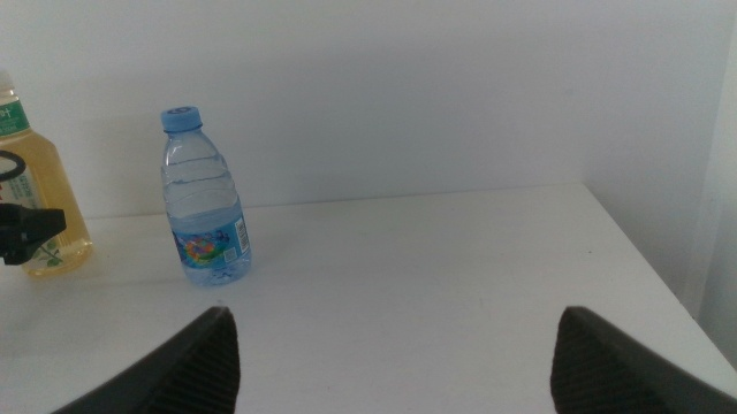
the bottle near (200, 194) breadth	0.063 m
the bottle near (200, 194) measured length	0.169 m
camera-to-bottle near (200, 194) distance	0.473 m
